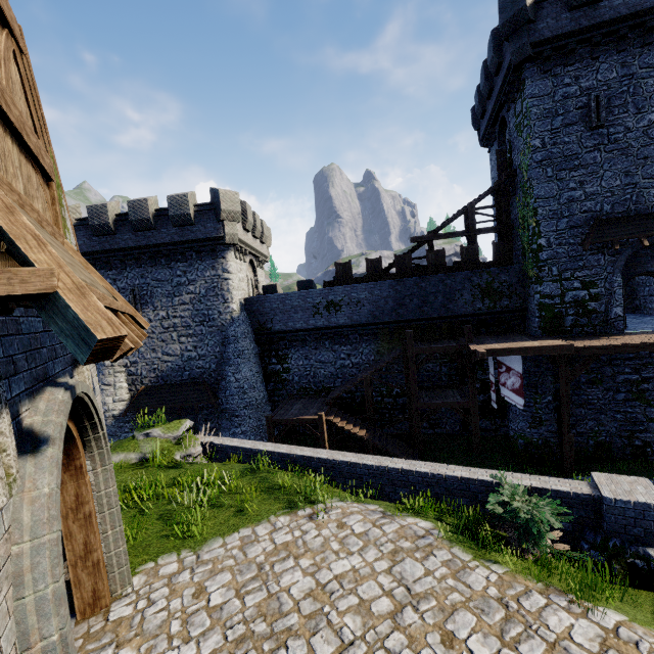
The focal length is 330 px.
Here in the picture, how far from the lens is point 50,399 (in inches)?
136

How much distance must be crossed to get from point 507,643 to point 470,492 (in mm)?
4069

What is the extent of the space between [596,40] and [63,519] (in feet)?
83.1

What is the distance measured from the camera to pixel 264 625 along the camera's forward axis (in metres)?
4.78

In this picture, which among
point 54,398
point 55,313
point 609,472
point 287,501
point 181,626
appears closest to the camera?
point 55,313

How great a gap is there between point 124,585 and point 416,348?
15.1 metres

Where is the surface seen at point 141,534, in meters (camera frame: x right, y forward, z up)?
(-4.01, 7.07, -4.50)

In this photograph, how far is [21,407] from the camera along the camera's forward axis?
3.08 m

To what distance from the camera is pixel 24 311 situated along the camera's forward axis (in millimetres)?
3480

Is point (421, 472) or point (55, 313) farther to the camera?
point (421, 472)

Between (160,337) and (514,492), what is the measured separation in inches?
838

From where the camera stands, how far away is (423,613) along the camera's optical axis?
470cm

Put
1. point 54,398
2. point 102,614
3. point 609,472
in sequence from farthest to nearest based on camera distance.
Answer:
point 609,472, point 102,614, point 54,398

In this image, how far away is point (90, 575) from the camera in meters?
5.25

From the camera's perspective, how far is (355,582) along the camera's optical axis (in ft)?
17.5

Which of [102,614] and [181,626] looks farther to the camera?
[102,614]

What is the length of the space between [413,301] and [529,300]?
6.42 m

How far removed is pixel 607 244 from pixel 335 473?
17.2 meters

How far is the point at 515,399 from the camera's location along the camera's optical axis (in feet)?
51.4

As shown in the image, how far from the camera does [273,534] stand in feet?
21.9

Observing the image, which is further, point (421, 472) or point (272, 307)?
point (272, 307)

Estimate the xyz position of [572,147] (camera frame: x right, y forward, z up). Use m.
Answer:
(12.12, 16.12, 8.84)

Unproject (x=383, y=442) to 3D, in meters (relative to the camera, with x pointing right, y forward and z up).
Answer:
(3.03, 17.45, -6.19)
